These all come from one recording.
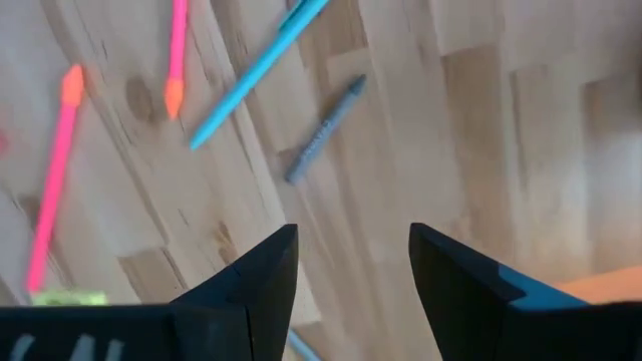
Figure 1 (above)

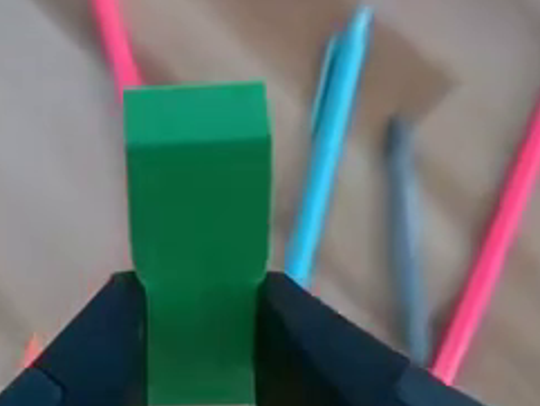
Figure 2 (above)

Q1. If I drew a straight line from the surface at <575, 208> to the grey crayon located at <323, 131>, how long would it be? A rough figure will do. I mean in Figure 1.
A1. approx. 21 centimeters

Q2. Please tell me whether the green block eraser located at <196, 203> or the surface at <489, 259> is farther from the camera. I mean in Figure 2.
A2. the surface at <489, 259>

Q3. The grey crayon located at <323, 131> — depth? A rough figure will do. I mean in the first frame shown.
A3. approx. 22 centimeters

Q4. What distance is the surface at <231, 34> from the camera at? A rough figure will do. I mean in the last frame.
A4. approx. 29 centimeters

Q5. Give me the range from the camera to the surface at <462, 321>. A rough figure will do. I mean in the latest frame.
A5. approx. 26 centimeters

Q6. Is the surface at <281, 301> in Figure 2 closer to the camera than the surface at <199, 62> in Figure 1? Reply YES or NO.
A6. YES

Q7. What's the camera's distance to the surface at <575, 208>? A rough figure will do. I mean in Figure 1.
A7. approx. 25 centimeters

